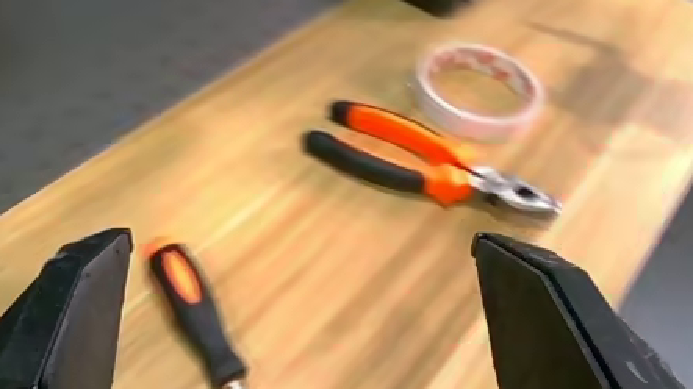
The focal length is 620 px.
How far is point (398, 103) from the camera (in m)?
0.430
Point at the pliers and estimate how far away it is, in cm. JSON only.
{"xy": [451, 178], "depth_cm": 36.0}
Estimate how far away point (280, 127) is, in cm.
40.5
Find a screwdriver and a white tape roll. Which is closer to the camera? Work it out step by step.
Screwdriver: at (179, 280), depth ≈ 30.2 cm
White tape roll: at (477, 58), depth ≈ 46.1 cm
Depths: 30.2 < 46.1
Closer: screwdriver
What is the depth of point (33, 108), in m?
0.321
